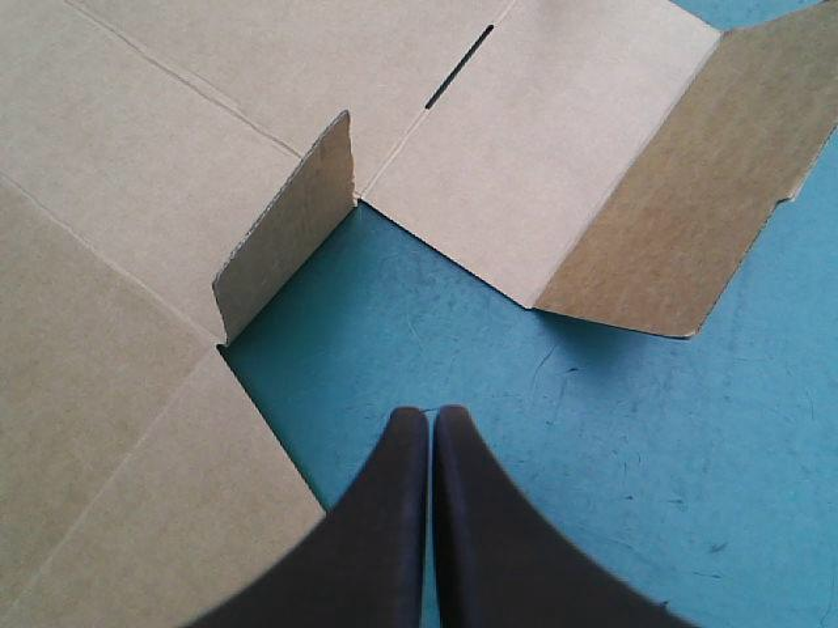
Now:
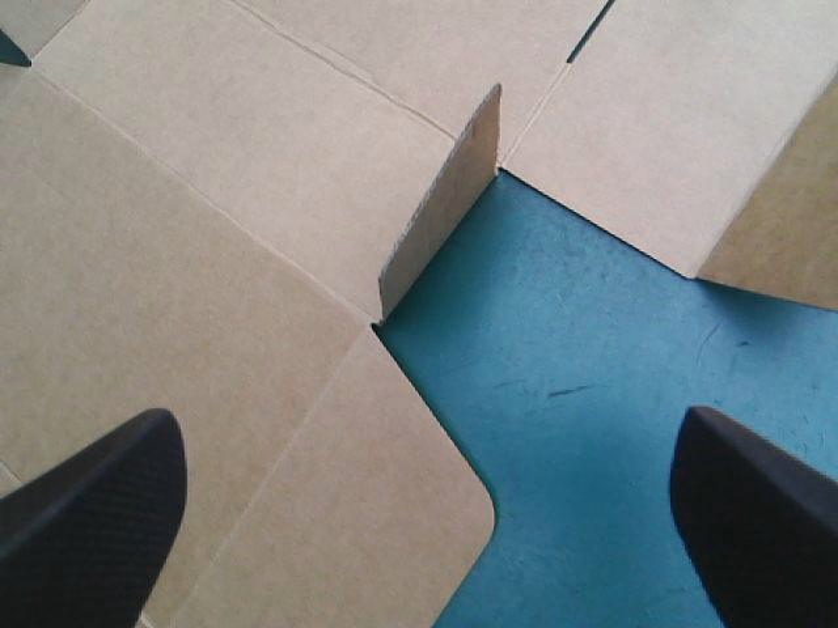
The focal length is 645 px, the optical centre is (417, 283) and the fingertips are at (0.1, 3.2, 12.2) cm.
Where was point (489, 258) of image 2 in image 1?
[344, 285]
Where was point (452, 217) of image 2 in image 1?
[307, 241]
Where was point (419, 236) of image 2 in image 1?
[264, 250]
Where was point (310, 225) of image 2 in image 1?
[161, 244]
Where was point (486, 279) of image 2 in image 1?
[340, 305]
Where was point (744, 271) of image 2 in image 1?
[572, 300]
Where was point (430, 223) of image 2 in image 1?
[277, 240]
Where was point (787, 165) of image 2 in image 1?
[612, 210]
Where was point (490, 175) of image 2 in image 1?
[348, 205]
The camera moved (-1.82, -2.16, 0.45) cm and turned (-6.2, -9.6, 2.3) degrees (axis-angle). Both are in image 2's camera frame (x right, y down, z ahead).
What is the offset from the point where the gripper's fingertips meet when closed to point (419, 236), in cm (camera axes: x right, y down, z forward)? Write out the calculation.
In image 1: (264, 250)
Lens distortion: small
With the camera's turn undone = (264, 250) rotated by (6.2, 9.6, -2.3) degrees = (371, 185)
Disparity in y = 185 - 236 = -51 px
Pixels from centre = 185 - 283 = -98 px
Depth = (focal length · move down - pixels from centre · move ahead) / disparity = (645 · (-2.16) - (-98) · 0.45) / (-51) = (-1393.2 - (-44.1)) / (-51) = -1349.1 / (-51) = 26.5 cm
Right of the camera = (x - centre x) · depth / focal length = (419 - 417) · 26.5 / 645 = 0.1 cm
Down from the camera = (y - centre y) · depth / focal length = (236 - 283) · 26.5 / 645 = -1.9 cm
From the fingertips = (right, down, depth) - fingertips = (0.1, -1.9, 26.5) - (0.1, 3.2, 12.2) = (0.0, -5.1, 14.3) cm
Between the fingers? no
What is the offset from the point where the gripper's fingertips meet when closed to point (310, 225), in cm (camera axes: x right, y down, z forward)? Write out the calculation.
In image 1: (161, 244)
Lens distortion: small
With the camera's turn undone = (161, 244) rotated by (6.2, 9.6, -2.3) degrees = (275, 185)
Disparity in y = 185 - 225 = -40 px
Pixels from centre = 185 - 283 = -98 px
Depth = (focal length · move down - pixels from centre · move ahead) / disparity = (645 · (-2.16) - (-98) · 0.45) / (-40) = (-1393.2 - (-44.1)) / (-40) = -1349.1 / (-40) = 33.7 cm
Right of the camera = (x - centre x) · depth / focal length = (310 - 417) · 33.7 / 645 = -5.6 cm
Down from the camera = (y - centre y) · depth / focal length = (225 - 283) · 33.7 / 645 = -3.0 cm
From the fingertips = (right, down, depth) - fingertips = (-5.6, -3.0, 33.7) - (0.1, 3.2, 12.2) = (-5.7, -6.2, 21.5) cm
Between the fingers? no
